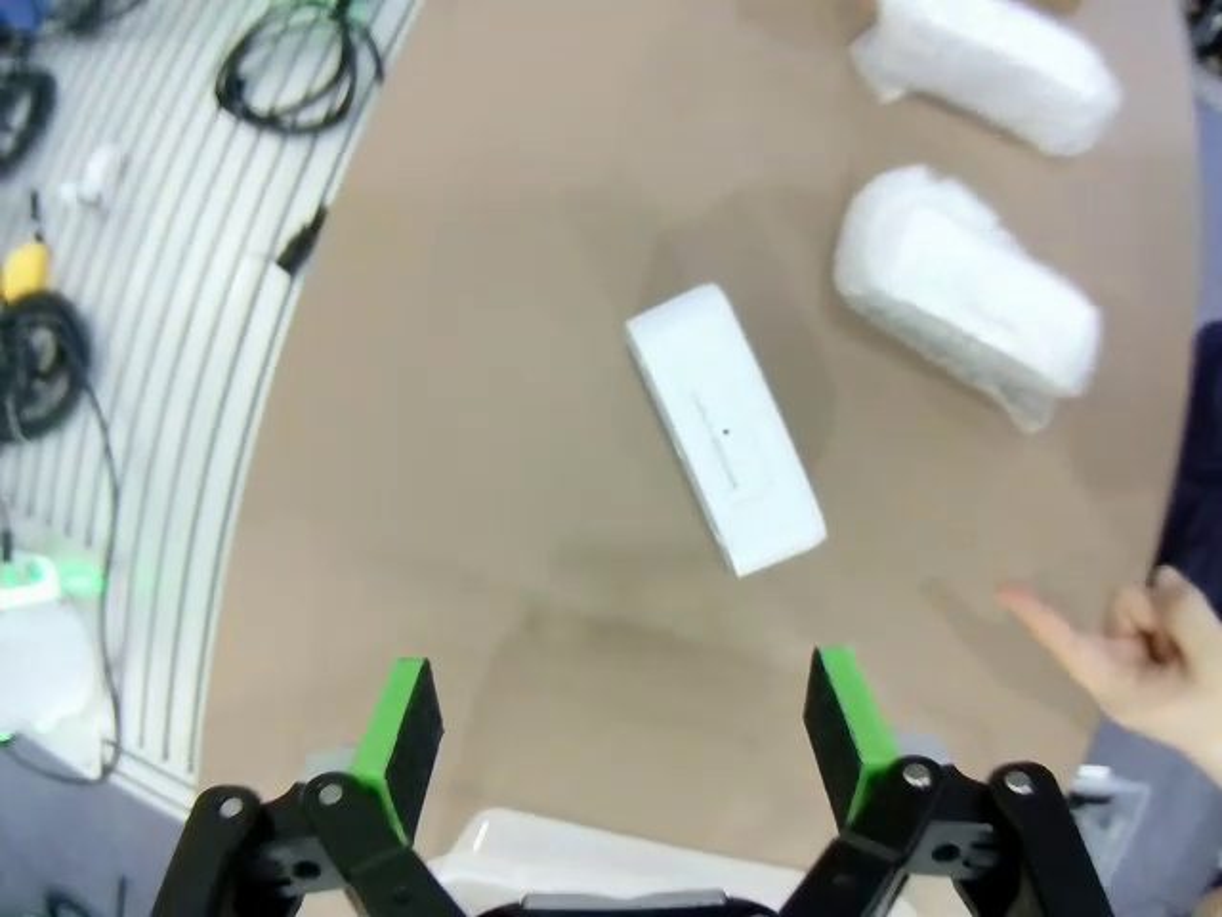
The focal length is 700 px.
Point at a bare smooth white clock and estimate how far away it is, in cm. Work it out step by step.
Location: (724, 425)
Edge pixels: (669, 300), (785, 560)
Apparent span = √((785 − 669)² + (560 − 300)²) = 285 px
Actual span ≈ 13.3 cm
Depth = focal length × actual span ÷ apparent span = 700 × 13.3 ÷ 285 = 32.7 cm
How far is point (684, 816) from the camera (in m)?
0.390
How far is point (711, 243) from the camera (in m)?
0.383
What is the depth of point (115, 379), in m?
0.514
